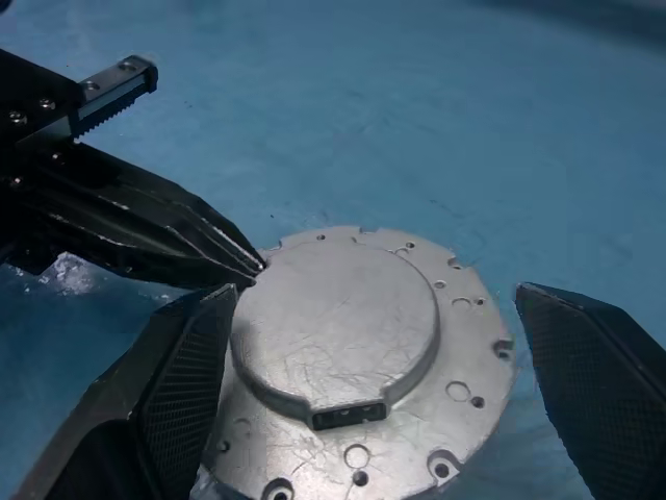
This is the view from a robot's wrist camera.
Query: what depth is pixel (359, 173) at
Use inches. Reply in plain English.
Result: Roughly 8.8 inches from the viewpoint.
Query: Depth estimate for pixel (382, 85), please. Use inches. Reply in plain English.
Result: Depth: 11.7 inches.
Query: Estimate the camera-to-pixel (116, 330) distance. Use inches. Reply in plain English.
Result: It's roughly 6.0 inches from the lens.
